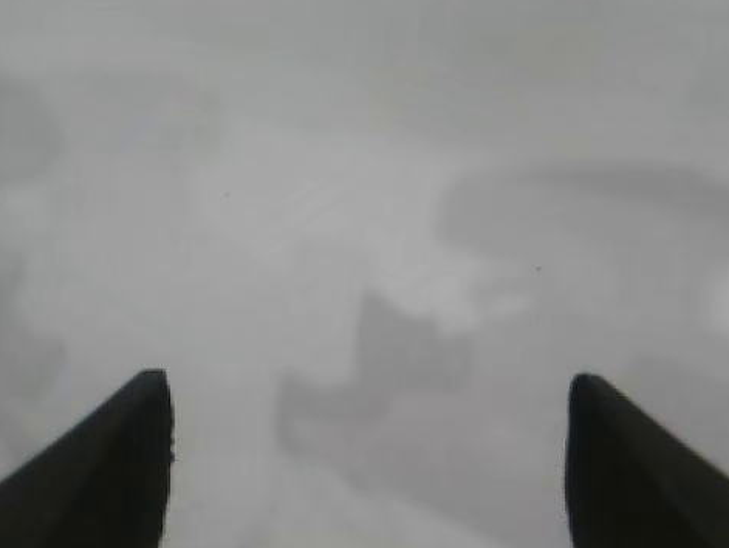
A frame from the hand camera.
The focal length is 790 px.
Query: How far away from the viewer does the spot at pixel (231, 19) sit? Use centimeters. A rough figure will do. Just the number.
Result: 26
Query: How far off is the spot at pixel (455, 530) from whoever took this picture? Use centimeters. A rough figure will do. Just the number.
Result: 23
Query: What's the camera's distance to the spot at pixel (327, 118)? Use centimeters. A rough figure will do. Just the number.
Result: 25
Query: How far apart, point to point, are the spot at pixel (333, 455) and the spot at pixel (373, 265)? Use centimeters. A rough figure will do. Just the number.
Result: 6
